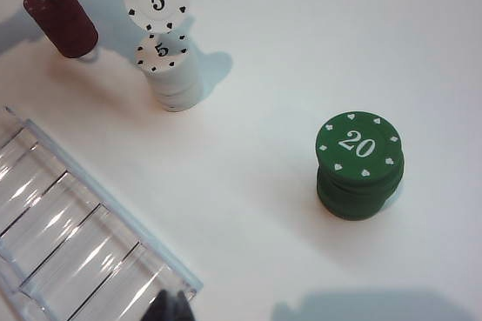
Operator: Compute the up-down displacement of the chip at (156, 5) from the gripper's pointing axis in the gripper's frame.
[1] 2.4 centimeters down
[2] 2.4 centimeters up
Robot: 2
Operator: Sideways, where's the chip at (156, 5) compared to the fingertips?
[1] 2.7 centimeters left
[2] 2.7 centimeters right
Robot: 1
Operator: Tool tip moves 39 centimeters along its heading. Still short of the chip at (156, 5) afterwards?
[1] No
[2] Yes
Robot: 1
